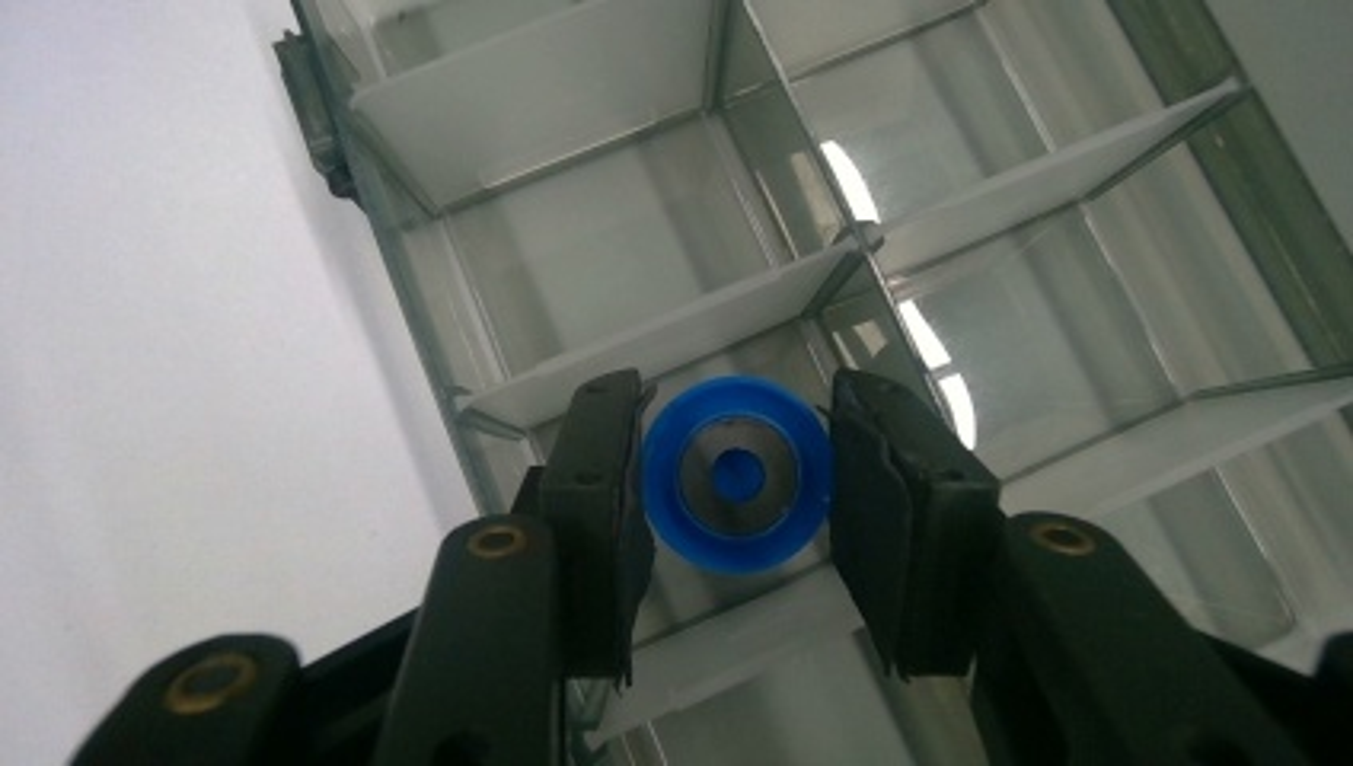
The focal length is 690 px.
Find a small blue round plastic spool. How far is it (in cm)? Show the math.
Position in the image: (725, 397)
Edge pixels: (737, 378), (737, 572)
Apparent size = 572 - 378 = 194 px
Actual size ≈ 2.6 cm
Distance from the camera = focal length × actual size / apparent size = 690 × 2.6 / 194 = 9.2 cm
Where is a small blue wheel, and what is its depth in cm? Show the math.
Position in the image: (735, 445)
Edge pixels: (737, 378), (737, 572)
Apparent size = 572 - 378 = 194 px
Actual size ≈ 2.6 cm
Distance from the camera = focal length × actual size / apparent size = 690 × 2.6 / 194 = 9.2 cm
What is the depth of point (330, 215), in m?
0.142
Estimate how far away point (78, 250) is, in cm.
14.1
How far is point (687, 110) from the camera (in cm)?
14.2
